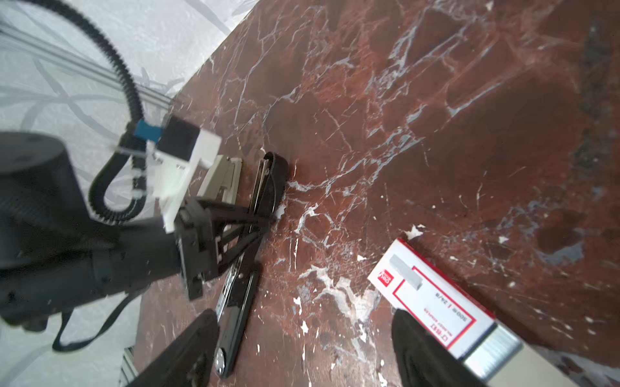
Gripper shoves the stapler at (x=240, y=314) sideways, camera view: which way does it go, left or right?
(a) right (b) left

(b)

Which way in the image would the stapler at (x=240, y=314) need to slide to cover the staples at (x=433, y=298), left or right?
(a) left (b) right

(b)

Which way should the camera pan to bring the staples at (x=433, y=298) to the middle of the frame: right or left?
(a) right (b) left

(a)

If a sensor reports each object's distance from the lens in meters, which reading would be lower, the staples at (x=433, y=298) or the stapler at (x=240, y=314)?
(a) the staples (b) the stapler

(a)

